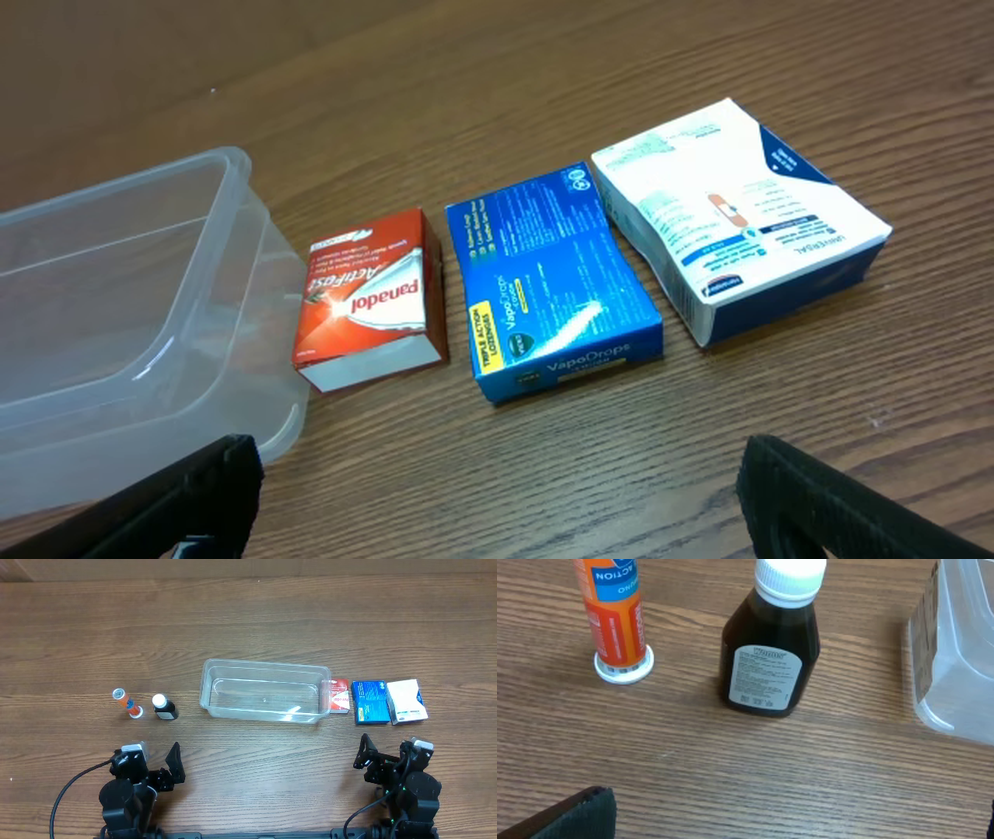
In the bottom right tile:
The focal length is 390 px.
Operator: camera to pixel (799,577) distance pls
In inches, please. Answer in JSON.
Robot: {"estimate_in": 6.1}
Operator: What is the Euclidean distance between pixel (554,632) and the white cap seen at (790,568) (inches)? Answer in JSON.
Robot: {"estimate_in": 6.9}
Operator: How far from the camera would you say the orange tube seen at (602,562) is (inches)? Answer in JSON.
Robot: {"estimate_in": 6.9}
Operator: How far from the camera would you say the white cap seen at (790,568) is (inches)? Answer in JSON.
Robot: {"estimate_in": 6.1}
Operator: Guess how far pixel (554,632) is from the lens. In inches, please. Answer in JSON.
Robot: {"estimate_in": 10.4}
